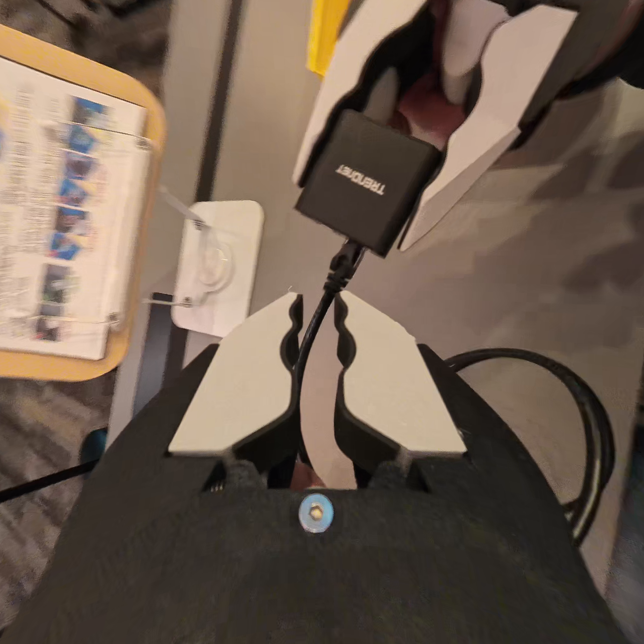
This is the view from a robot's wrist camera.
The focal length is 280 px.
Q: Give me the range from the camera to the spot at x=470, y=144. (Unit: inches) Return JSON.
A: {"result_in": 4.6}
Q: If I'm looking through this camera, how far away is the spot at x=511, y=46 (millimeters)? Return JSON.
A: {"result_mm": 110}
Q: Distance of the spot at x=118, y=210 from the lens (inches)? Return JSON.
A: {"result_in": 11.8}
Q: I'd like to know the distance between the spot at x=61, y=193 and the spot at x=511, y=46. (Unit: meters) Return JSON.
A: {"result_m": 0.388}
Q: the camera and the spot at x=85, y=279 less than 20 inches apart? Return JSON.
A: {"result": true}
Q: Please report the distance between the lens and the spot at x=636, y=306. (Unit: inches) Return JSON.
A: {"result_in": 10.3}
